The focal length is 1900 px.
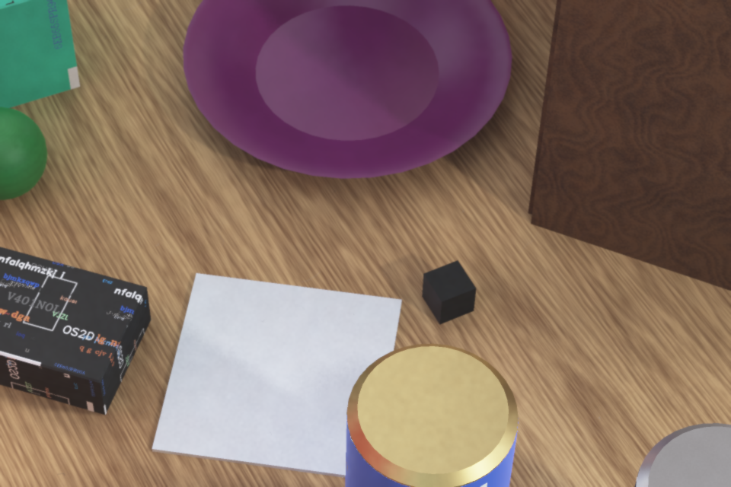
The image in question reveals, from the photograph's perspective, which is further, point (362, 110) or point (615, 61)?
point (362, 110)

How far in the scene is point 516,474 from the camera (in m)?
0.853

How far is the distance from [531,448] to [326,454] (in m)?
0.093

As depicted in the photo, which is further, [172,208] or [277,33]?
[277,33]

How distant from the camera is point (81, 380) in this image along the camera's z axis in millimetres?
850

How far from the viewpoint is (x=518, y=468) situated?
2.804 ft

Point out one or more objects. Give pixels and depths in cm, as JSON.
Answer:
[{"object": "block", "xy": [448, 292], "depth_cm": 89.1}]

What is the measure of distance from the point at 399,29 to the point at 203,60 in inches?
4.27

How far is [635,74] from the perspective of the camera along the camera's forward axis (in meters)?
0.833

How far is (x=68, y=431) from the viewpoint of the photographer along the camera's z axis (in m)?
0.863

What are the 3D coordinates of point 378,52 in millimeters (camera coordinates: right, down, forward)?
(7, -101, 1004)

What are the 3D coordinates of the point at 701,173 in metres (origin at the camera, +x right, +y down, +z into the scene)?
(0.153, -0.032, 0.863)

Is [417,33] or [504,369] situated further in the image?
[417,33]

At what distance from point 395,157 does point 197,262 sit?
0.368 feet

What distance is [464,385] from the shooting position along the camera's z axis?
0.735m

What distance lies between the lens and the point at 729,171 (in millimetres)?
855

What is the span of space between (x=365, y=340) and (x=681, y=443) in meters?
0.212

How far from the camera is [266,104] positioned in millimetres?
980
